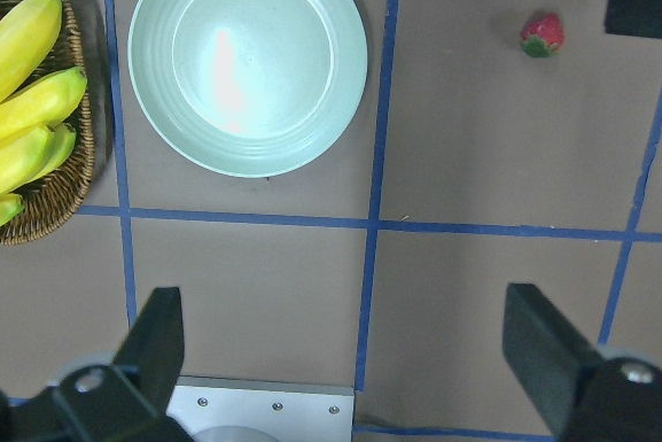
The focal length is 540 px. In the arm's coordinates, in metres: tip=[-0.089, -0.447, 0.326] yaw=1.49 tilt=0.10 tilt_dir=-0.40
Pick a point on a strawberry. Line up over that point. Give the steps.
Strawberry: pixel (540, 37)
Going straight down, the gripper lands at: (337, 101)
Offset right in the image ≈ 0.159 m
Offset up in the image ≈ 0.051 m
Image right, in the arm's axes = (cos(yaw), sin(yaw)) = (cos(1.49), sin(1.49)) = (0.081, 0.997)
Image up, in the arm's axes = (-sin(yaw), cos(yaw)) = (-0.997, 0.081)
Move = offset right · image right + offset up · image up = 0.159 · (0.081, 0.997) + 0.051 · (-0.997, 0.081) = (-0.038, 0.163) m
Target = tip + move = (-0.089, -0.447) + (-0.038, 0.163) = (-0.127, -0.284) m
Length of the move = √((-0.038)² + 0.163²) = 0.167 m
Lined up to begin with (within 0.02 m)? 0.167 ≥ 0.02, so no
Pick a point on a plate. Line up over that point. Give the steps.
Plate: pixel (247, 51)
Going straight down, the gripper lands at: (337, 101)
Offset right in the image ≈ -0.076 m
Offset up in the image ≈ 0.043 m
Image right, in the arm's axes = (cos(yaw), sin(yaw)) = (cos(1.49), sin(1.49)) = (0.081, 0.997)
Image up, in the arm's axes = (-sin(yaw), cos(yaw)) = (-0.997, 0.081)
Move = offset right · image right + offset up · image up = -0.076 · (0.081, 0.997) + 0.043 · (-0.997, 0.081) = (-0.049, -0.072) m
Target = tip + move = (-0.089, -0.447) + (-0.049, -0.072) = (-0.138, -0.519) m
Length of the move = √((-0.049)² + (-0.072)²) = 0.087 m
Lined up to begin with (within 0.02 m)? 0.087 ≥ 0.02, so no
